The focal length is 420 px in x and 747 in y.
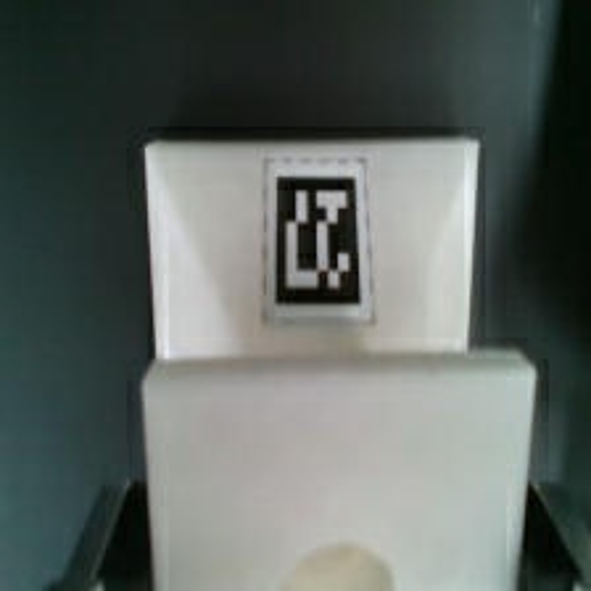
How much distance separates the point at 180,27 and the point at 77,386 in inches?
2.62

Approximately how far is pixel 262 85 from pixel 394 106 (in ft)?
0.121

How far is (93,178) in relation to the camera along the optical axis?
11.7 centimetres

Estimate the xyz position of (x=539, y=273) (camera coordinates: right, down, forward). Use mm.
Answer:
(72, -3, 125)

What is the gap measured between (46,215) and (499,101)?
12.9cm

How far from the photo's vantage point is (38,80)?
113mm

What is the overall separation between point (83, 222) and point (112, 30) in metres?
0.031

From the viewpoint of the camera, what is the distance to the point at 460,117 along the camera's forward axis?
118 mm

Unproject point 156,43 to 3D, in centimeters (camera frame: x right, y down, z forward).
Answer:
(-3.8, -3.7, 11.2)

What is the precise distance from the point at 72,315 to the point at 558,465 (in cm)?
15.2

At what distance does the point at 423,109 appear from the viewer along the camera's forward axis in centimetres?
11.7

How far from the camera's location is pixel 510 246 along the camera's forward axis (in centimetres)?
12.4

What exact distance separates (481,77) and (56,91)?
4.59 inches

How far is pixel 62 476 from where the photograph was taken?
0.421 ft

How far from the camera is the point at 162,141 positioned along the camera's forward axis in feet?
0.381

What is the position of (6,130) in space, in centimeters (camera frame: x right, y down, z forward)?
(-8.0, -2.5, 11.4)

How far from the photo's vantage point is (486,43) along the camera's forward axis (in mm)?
116

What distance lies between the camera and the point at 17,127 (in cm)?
11.4
